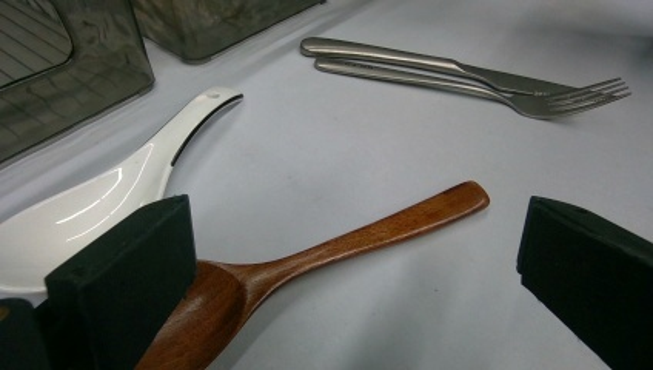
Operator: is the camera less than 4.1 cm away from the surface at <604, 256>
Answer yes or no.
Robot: no
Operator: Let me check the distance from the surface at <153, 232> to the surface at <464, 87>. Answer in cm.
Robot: 21.3 cm
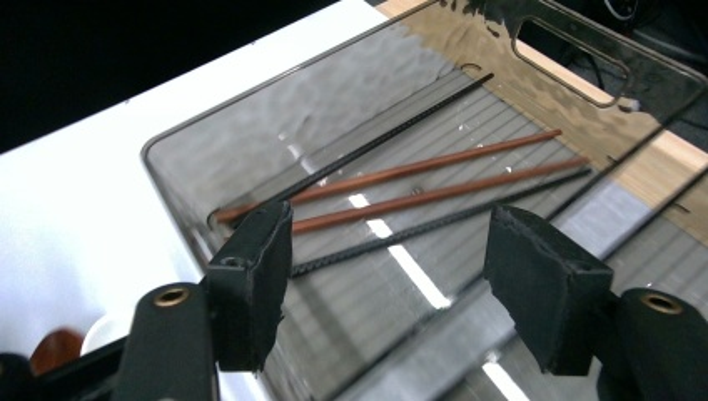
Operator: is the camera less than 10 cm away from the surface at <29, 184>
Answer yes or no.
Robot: no
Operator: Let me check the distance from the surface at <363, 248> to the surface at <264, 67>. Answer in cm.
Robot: 20.1 cm
